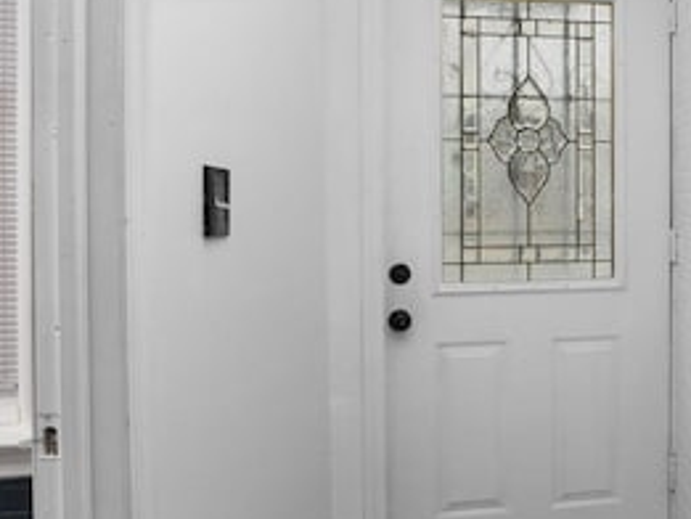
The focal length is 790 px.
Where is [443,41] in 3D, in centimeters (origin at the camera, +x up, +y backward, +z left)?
(66, -234, -30)

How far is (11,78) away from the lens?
7.31ft

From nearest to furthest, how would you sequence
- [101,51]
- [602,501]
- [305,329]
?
[101,51]
[305,329]
[602,501]

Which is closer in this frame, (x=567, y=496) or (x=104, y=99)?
(x=104, y=99)

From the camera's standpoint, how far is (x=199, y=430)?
4.44 ft

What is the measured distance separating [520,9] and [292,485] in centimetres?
149

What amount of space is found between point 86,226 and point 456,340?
1.45 m

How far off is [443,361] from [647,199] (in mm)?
804

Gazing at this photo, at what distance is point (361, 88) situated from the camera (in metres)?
2.24

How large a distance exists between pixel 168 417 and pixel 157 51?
1.73 ft

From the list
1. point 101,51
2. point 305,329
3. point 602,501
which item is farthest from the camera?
point 602,501

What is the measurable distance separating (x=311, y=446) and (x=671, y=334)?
45.2 inches

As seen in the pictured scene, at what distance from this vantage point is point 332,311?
2270mm

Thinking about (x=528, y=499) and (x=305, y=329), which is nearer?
(x=305, y=329)

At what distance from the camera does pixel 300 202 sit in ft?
6.54

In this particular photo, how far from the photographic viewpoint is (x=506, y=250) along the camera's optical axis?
237 centimetres

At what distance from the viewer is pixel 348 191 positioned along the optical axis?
224 centimetres

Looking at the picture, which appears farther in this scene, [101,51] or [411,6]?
[411,6]

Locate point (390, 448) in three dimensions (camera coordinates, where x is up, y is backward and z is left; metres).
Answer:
(-0.56, -2.40, -0.15)

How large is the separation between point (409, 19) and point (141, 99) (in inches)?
53.2

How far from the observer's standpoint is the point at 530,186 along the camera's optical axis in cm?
235

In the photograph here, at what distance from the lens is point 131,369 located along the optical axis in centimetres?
115

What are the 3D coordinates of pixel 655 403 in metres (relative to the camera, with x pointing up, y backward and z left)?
(-0.46, -2.36, -0.97)
